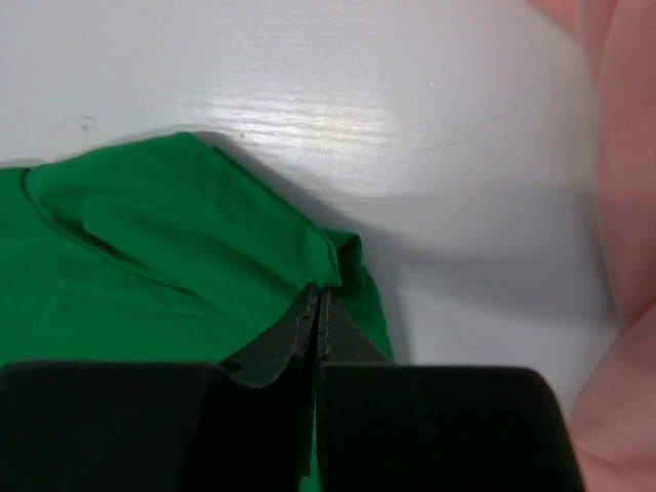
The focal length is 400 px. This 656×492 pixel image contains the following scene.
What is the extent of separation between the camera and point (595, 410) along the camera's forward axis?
148mm

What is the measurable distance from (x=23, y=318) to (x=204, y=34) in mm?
219

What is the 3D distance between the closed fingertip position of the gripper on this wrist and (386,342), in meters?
0.047

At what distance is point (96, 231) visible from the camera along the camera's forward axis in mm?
206

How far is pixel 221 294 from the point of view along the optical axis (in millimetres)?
188

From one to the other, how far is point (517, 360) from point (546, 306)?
0.027 metres

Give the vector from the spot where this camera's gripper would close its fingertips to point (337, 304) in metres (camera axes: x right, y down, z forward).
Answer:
(0.006, -0.001, -0.031)

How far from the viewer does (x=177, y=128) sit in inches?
7.41

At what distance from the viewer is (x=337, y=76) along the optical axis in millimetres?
159

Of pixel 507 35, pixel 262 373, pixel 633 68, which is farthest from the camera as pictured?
pixel 507 35

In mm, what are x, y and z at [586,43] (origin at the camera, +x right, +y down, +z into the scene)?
(71, -57, 113)

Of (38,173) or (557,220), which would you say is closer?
(557,220)

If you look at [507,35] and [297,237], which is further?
[297,237]

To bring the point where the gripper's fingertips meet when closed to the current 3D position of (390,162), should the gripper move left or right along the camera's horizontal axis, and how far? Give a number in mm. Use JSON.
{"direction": "right", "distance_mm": 27}

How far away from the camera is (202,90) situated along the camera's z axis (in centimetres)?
17.9

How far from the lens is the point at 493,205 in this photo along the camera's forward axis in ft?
0.503

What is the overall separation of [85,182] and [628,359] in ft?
0.811

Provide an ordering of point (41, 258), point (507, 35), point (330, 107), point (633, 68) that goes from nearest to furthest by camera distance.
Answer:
point (633, 68) < point (507, 35) < point (330, 107) < point (41, 258)

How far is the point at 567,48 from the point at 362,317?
0.405 feet

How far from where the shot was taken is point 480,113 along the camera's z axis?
146mm

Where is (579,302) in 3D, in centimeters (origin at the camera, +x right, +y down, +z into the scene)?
(9.3, 2.3, 15.3)

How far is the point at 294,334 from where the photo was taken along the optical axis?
0.311 feet

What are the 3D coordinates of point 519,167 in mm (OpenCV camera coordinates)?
(67, -28, 147)

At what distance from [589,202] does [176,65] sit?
7.03 inches

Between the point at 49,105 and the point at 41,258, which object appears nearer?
the point at 49,105

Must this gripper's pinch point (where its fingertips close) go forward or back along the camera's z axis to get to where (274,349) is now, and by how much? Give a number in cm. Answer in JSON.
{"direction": "back", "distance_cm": 6.3}
